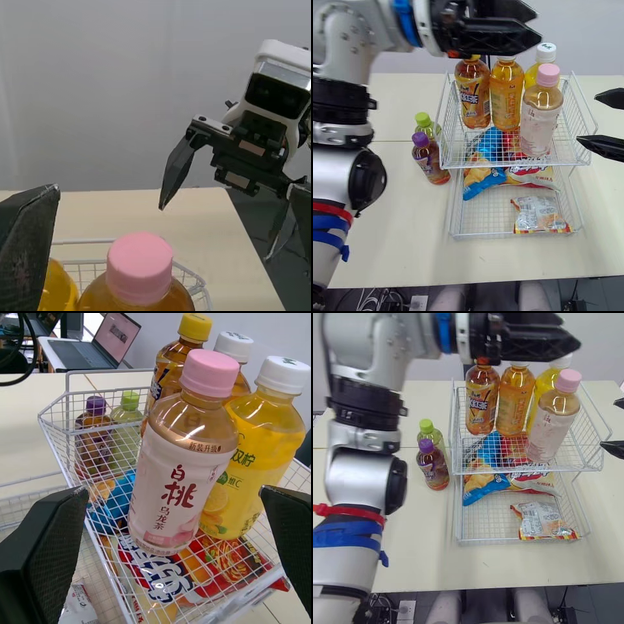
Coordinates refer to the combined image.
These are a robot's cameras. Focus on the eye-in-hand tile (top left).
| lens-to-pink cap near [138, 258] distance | 6.2 in |
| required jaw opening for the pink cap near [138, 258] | 1.2 in |
